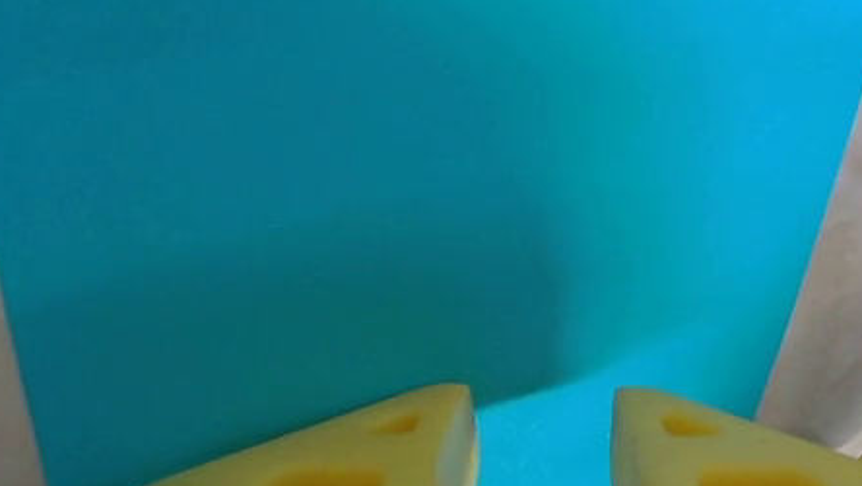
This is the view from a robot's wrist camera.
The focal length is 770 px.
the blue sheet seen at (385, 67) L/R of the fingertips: left
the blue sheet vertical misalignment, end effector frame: up by 2 in
